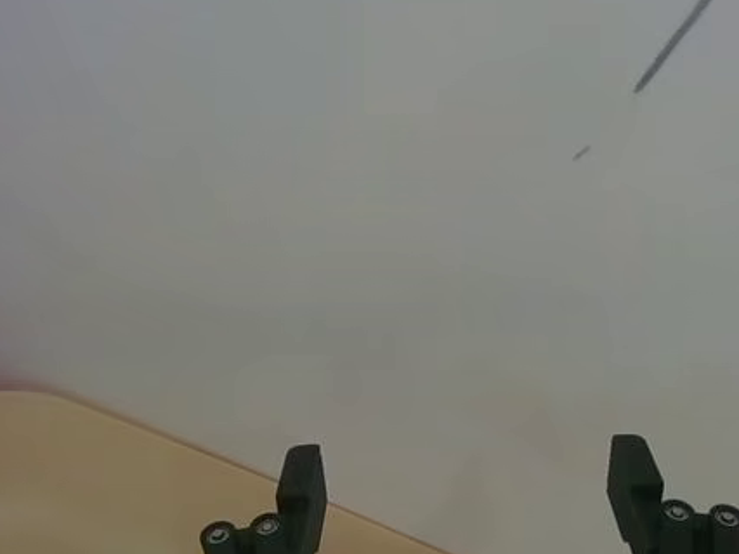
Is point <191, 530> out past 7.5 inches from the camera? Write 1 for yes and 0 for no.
1

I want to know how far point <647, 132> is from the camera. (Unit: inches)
8.0 inches

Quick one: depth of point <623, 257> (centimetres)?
22.4 centimetres

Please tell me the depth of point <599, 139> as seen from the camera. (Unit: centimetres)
20.8 centimetres

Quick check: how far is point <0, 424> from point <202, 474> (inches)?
3.8 inches

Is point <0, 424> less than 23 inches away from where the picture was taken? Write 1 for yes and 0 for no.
1

